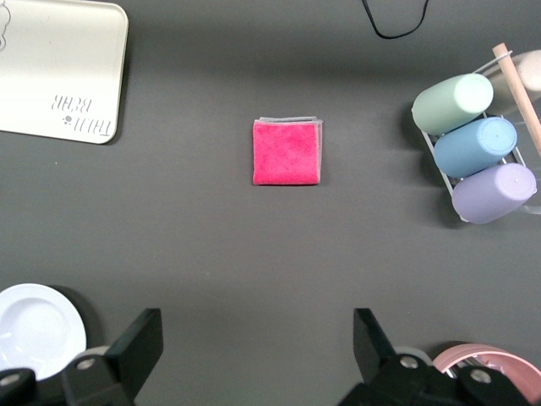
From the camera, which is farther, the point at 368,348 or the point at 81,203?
the point at 81,203

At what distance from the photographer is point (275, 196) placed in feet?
2.006

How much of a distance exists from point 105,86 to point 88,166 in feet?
0.522

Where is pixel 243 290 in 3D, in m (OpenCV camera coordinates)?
(-0.056, 0.165, 0.624)

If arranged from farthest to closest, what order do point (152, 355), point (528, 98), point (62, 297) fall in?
point (62, 297) → point (528, 98) → point (152, 355)

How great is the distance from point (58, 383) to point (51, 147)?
27.06 inches

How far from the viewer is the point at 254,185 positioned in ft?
2.016

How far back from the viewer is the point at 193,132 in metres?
0.621

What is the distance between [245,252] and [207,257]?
0.075 m

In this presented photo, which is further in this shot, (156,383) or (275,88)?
(156,383)

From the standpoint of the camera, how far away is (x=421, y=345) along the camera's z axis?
23.46 inches

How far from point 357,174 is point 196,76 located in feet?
1.161

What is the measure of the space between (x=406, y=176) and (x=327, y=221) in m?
0.162

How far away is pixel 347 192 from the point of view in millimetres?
599

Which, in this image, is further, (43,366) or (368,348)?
(43,366)

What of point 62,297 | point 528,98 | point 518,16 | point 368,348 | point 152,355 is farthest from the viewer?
point 62,297

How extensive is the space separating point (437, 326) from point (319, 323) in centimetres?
21.5

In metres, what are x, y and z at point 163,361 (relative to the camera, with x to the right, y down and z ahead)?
(-0.218, 0.312, 0.645)

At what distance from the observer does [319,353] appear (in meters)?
0.615

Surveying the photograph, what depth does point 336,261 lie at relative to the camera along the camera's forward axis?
60.5 centimetres

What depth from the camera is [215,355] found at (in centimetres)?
63.5

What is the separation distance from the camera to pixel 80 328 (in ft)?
2.087

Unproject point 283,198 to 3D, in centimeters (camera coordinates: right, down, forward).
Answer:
(1.9, -1.1, 61.0)
